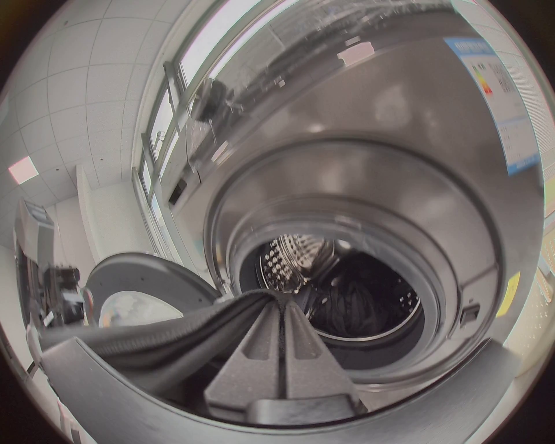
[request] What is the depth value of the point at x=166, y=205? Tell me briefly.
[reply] Maybe 31.1 cm.
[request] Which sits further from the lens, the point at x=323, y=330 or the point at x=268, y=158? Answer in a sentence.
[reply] The point at x=323, y=330, it's more distant.
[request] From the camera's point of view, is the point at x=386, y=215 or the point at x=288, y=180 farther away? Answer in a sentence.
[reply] The point at x=288, y=180 sits farther back.
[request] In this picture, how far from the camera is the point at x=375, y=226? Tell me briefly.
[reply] 10.6 cm or so.
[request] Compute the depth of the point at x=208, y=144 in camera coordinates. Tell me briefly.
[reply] 16.1 cm from the camera.
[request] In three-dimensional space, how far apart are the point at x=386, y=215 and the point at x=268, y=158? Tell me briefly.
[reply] 11.1 cm or so.
